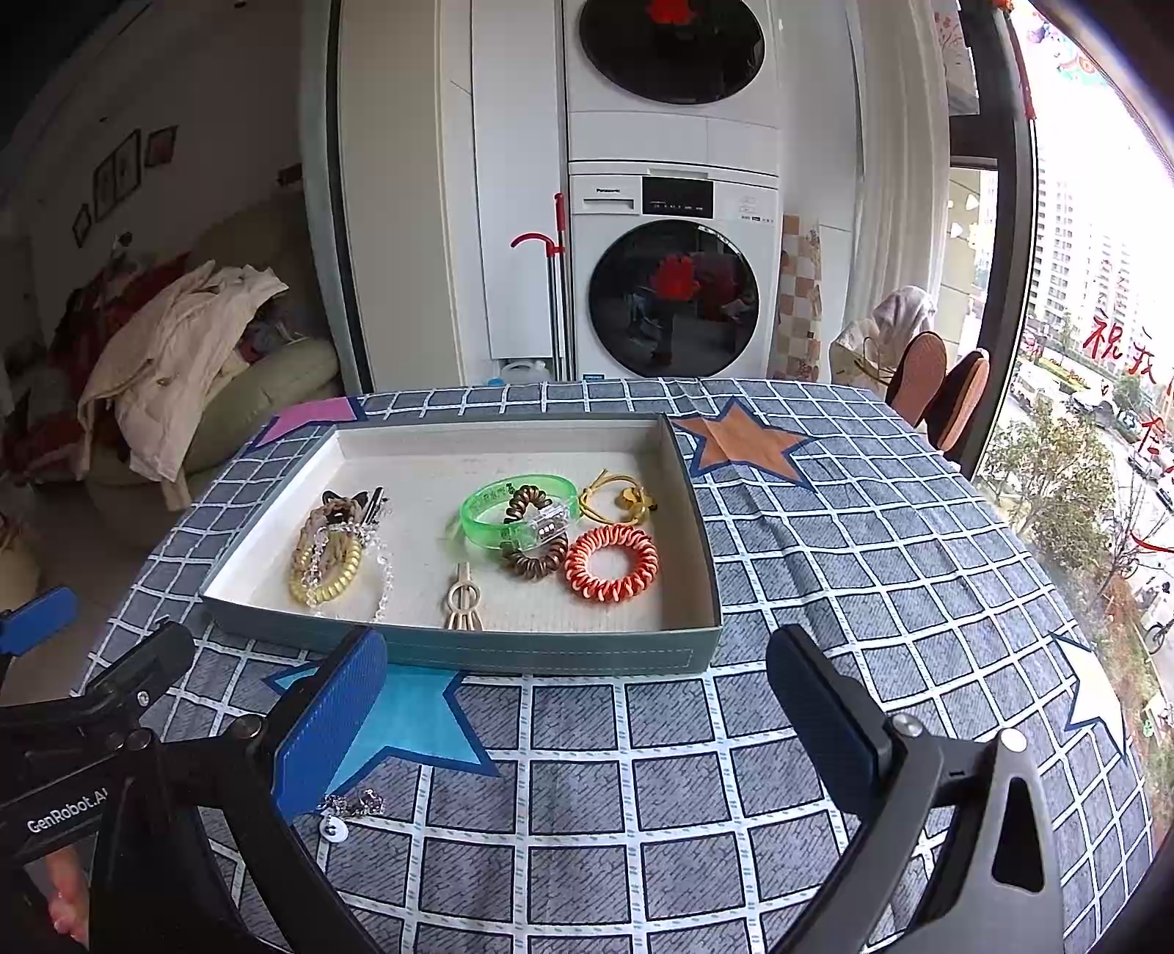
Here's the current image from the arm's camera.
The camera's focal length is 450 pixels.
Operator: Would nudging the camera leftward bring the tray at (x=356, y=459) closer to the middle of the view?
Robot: yes
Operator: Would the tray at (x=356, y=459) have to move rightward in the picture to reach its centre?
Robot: yes
